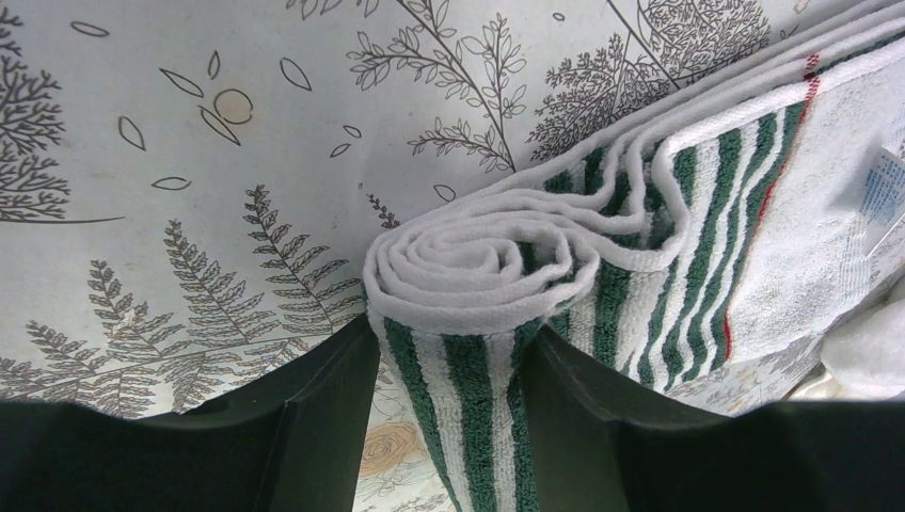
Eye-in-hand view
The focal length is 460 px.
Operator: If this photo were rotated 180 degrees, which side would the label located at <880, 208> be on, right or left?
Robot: left
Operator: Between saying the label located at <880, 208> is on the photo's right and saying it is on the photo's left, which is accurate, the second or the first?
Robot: the first
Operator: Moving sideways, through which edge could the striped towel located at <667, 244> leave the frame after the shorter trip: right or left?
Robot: right
